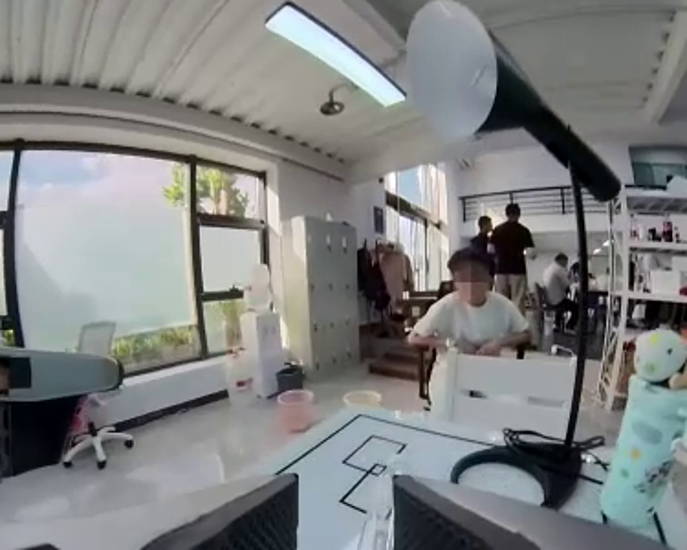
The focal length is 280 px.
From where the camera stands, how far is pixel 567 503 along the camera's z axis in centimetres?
20.6

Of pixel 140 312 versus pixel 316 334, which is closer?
pixel 140 312

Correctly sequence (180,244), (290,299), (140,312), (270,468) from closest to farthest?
1. (270,468)
2. (140,312)
3. (180,244)
4. (290,299)

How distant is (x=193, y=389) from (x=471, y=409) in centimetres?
248.9

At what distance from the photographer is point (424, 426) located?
45.0 cm

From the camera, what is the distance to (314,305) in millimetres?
3008

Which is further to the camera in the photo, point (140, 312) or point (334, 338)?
point (334, 338)

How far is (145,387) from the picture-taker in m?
1.940

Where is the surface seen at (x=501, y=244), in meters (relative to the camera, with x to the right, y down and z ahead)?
(1.839, -0.415, 3.074)

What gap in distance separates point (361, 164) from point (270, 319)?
2.618 m

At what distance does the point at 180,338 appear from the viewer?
100.64 inches

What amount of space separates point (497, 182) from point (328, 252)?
131.08 inches

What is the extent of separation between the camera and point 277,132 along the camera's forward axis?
10.211 feet

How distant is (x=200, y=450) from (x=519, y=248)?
371.4cm

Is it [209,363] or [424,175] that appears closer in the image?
[209,363]

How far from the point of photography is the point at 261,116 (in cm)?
275.0

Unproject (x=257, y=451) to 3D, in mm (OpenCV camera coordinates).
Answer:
(-584, 1148, 1533)

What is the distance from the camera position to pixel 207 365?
2.440m

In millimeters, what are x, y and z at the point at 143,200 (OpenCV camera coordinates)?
(-1913, -805, 2401)

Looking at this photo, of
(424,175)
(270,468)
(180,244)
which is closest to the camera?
(270,468)

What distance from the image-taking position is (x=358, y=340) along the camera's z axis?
355.4cm

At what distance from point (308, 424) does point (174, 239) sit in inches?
88.09

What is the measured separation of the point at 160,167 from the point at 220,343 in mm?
1976
